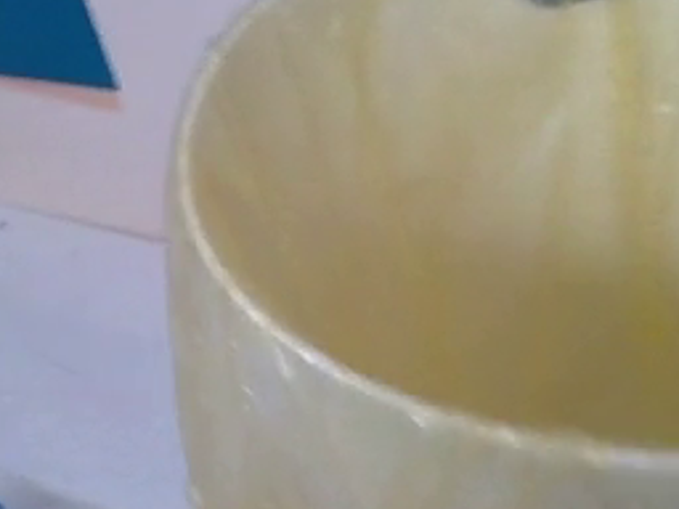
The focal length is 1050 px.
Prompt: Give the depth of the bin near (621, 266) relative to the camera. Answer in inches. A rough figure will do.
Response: 18 in.

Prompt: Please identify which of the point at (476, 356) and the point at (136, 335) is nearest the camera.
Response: The point at (476, 356).

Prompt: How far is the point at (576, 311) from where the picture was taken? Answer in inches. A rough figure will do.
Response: 18 in.

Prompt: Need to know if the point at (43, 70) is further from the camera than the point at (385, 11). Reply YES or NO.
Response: YES.

